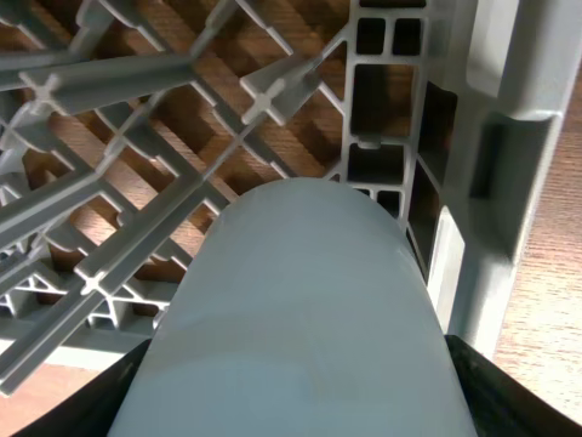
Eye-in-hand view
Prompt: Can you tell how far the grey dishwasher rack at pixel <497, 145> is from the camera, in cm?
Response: 9.1

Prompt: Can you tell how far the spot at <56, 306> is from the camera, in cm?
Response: 18.0

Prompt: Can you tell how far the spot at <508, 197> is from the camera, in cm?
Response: 8.5

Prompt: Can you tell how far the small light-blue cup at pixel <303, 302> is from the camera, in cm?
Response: 6.3

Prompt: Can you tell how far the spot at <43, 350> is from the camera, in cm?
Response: 16.5

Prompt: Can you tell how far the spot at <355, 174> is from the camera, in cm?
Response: 17.3

